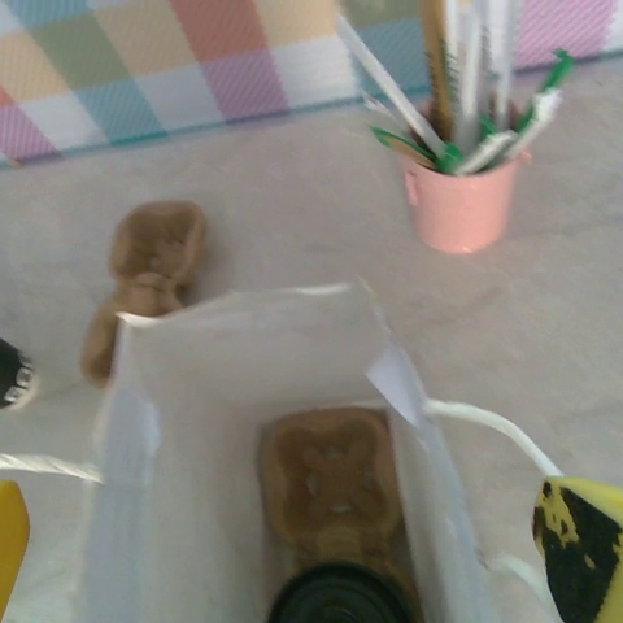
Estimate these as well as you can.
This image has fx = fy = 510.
> In the wrist view, how should the gripper be shifted to sit in line with the takeout coffee near (342, 600)? Use m. Reply in plain English.
In the wrist camera view, aligning the jaws with the takeout coffee near (342, 600) takes a move of 0.038 metres to the right and 0.198 metres down.
> What lateral correction lines the TCP up with the white paper bag near (122, 427)? Use m. Reply in plain English.
The horizontal offset in the image from the tool tip to the white paper bag near (122, 427) is 0.067 metres to the left.
> Find the depth of the takeout coffee near (342, 600). Use m. Reply in plain English.
The takeout coffee near (342, 600) is at a depth of 0.285 metres.
